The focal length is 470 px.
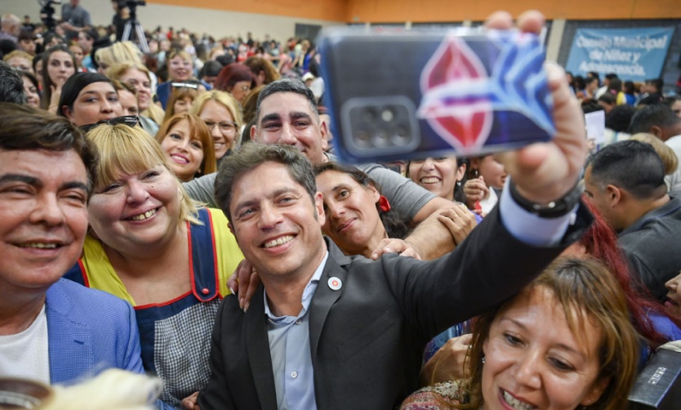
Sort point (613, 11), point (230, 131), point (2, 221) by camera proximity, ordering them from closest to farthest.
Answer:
1. point (2, 221)
2. point (230, 131)
3. point (613, 11)

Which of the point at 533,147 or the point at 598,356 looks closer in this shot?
the point at 533,147

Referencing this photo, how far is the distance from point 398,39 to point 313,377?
1028 mm

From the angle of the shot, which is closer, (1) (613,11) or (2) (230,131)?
(2) (230,131)

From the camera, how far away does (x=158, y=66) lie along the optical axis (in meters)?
7.51

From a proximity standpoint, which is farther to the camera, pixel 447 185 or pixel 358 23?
pixel 358 23

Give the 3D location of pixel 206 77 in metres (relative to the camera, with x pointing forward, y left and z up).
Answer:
(6.72, 1.90, 1.81)

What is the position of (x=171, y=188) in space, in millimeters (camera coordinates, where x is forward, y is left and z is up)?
(1847, 660, 66)

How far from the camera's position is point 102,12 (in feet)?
55.2

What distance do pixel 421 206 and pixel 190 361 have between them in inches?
49.7

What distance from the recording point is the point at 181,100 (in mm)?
4277

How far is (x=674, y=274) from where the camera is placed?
2.38 meters

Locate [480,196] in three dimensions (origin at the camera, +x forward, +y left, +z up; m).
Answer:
(3.14, -0.93, 0.06)

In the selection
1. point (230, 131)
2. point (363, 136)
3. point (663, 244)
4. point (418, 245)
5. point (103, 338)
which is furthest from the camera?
point (230, 131)

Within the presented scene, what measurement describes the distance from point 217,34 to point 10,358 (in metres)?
20.1

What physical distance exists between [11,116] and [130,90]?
2921mm

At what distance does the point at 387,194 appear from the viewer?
8.08 feet

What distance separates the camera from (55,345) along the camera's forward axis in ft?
4.41

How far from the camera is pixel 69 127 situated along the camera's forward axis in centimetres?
129

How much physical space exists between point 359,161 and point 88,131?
164 centimetres

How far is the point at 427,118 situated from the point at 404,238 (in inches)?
58.9

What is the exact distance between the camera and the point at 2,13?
14.5m

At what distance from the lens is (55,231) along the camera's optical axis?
122 cm
